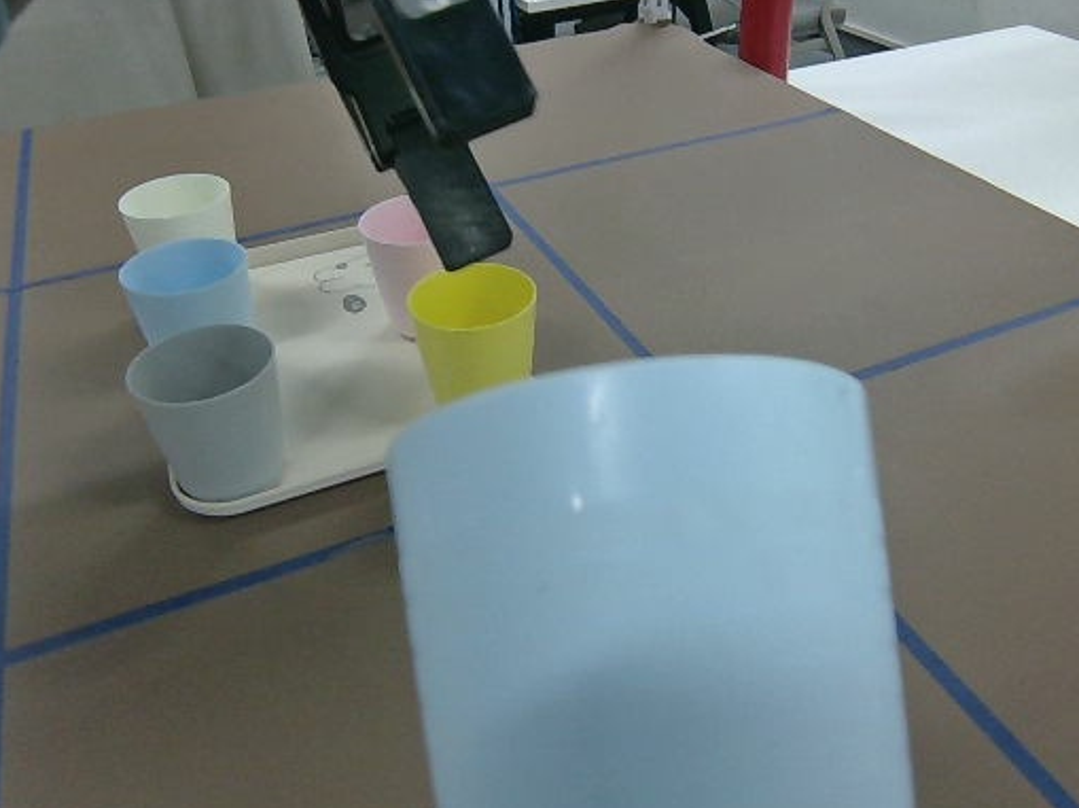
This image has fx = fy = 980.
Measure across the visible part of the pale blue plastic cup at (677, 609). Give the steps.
Actual size ~ 6.2 cm
Edges: (409, 637), (890, 587)
Size in pixels = sqrt((890 - 409)**2 + (637 - 587)**2) = 484 px
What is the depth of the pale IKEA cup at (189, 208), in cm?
68.6
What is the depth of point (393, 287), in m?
0.664
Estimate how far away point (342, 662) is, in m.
0.462
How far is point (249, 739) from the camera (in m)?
0.430
